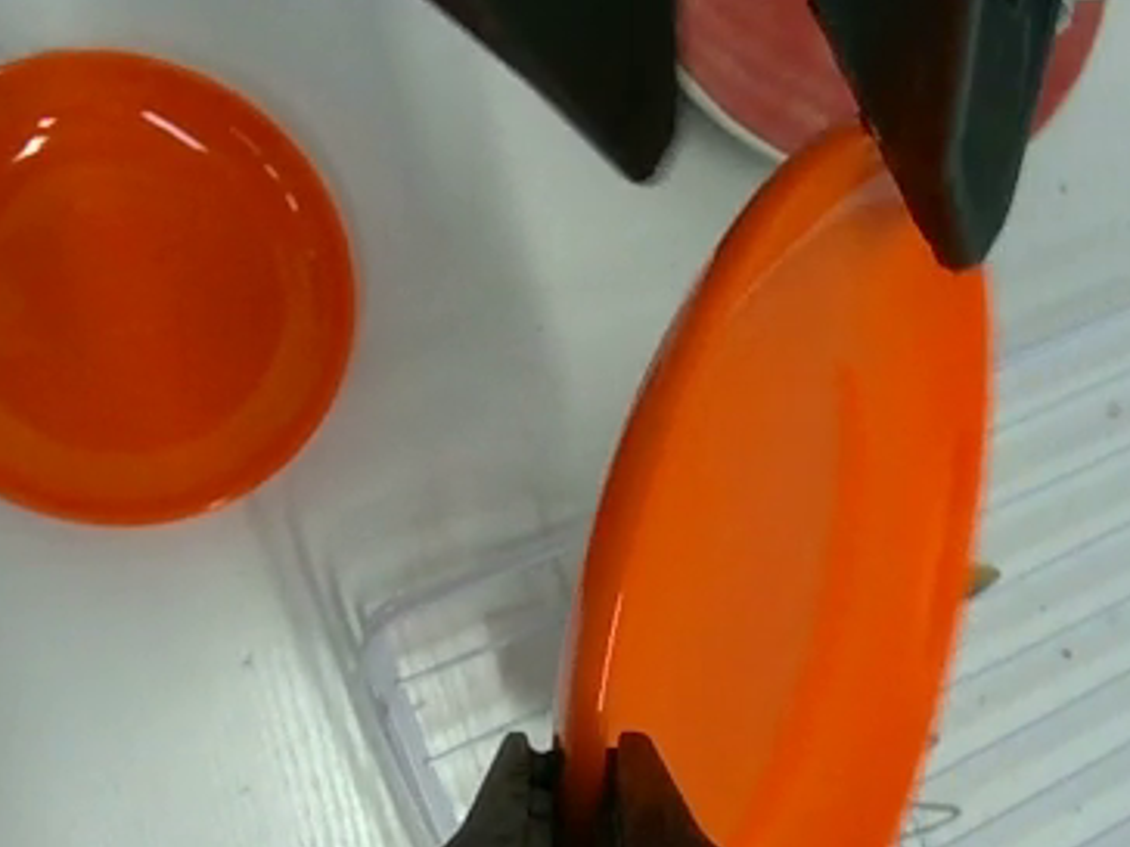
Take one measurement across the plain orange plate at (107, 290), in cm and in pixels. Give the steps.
Actual size ~ 15.0 cm
Opposite edges: (105, 51), (105, 522)
Apparent size = 522 - 51 = 471 px
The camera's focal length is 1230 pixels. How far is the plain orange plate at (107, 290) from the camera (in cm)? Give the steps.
Depth = focal length * actual size / apparent size = 1230 * 15.0 / 471 = 39.2 cm
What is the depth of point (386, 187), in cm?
43.2
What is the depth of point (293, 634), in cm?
43.3
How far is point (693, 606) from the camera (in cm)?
18.2
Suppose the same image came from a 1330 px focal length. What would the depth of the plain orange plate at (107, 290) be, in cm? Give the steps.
Depth = focal length * actual size / apparent size = 1330 * 15.0 / 471 = 42.4 cm
